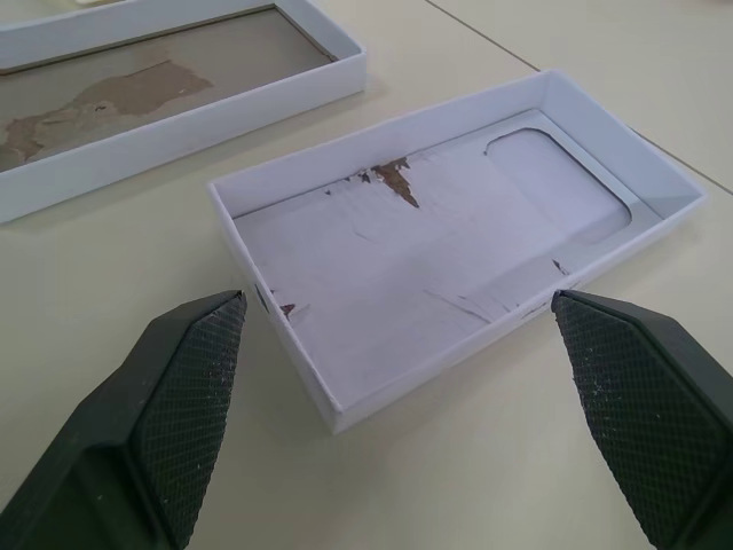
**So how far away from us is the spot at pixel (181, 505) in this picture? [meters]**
0.067 meters

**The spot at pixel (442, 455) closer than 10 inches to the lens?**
yes

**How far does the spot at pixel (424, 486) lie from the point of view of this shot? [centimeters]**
14.3 centimeters

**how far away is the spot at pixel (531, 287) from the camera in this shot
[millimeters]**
193 millimeters

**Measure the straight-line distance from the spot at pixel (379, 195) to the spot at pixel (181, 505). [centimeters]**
16.4 centimeters

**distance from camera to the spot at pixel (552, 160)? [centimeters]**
23.9 centimeters

